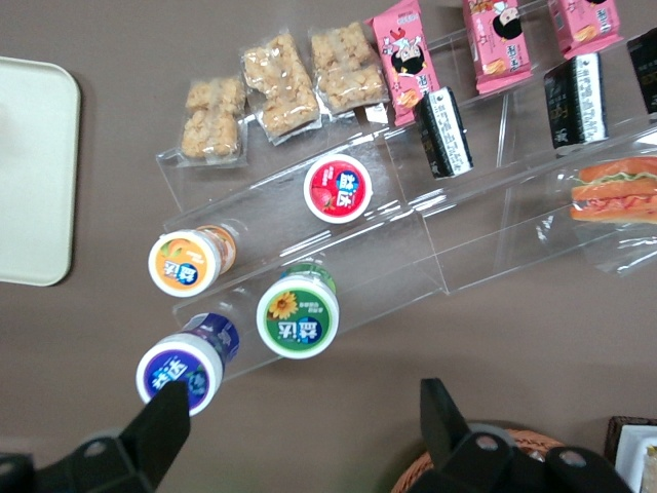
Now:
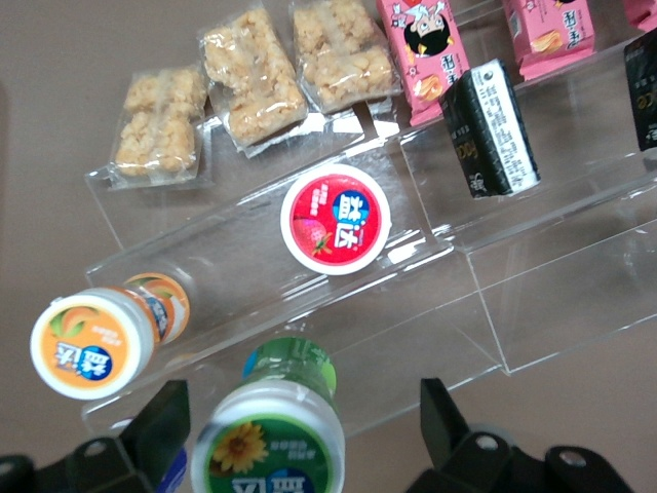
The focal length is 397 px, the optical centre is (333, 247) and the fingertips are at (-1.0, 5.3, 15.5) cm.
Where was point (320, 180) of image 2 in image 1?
[328, 164]
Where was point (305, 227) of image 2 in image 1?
[319, 193]
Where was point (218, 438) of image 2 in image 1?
[271, 299]
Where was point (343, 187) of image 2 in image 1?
[342, 168]
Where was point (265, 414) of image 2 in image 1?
[297, 288]
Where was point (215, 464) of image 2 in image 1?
[269, 314]
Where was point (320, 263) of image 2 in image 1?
[327, 215]
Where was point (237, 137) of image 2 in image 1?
[269, 130]
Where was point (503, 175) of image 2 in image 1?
[448, 163]
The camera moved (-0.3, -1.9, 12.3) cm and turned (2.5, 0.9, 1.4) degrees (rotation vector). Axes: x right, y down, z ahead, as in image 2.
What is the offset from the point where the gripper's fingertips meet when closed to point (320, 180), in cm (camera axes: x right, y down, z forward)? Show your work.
In image 1: (328, 164)
Lens distortion: small
With the camera's turn undone = (328, 164) rotated by (-2.5, -0.9, -1.4) degrees = (320, 182)
Disparity in y = 182 - 180 = 2 px, too small to triangulate
Depth by eye ≈ 19.4 cm
Right of the camera = (x - centre x) × depth / focal length = (320 - 333) × 19.4 / 397 = -0.6 cm
Down from the camera = (y - centre y) × depth / focal length = (180 - 247) × 19.4 / 397 = -3.3 cm
From the fingertips = (right, down, depth) - fingertips = (-0.6, -3.3, 19.4) - (-1.0, 5.3, 15.5) = (0.4, -8.6, 3.9) cm
Is that point where the fingertips would close? no
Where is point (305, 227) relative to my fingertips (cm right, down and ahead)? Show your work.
In image 1: (319, 193)
Lens distortion: small
With the camera's turn undone = (319, 193) rotated by (-2.5, -0.9, -1.4) degrees = (312, 211)
Disparity in y = 211 - 227 = -16 px
Pixels from centre = 211 - 247 = -36 px
Depth = (focal length × move down - pixels from centre × move ahead) / disparity = (397 × (-1.9) - (-36) × 12.3) / (-16) = (-754.3 - (-442.8)) / (-16) = -311.5 / (-16) = 19.5 cm
Right of the camera = (x - centre x) × depth / focal length = (305 - 333) × 19.5 / 397 = -1.4 cm
Down from the camera = (y - centre y) × depth / focal length = (227 - 247) × 19.5 / 397 = -1.0 cm
From the fingertips = (right, down, depth) - fingertips = (-1.4, -1.0, 19.5) - (-1.0, 5.3, 15.5) = (-0.4, -6.3, 4.0) cm
Is that point where the fingertips would close? no
